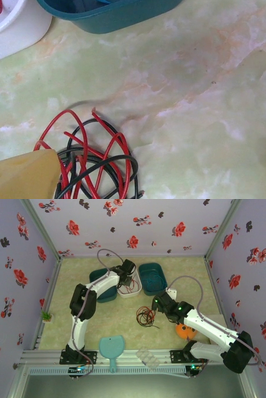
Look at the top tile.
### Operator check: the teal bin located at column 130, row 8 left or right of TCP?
Left

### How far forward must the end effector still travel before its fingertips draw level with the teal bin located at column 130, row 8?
15.0 centimetres

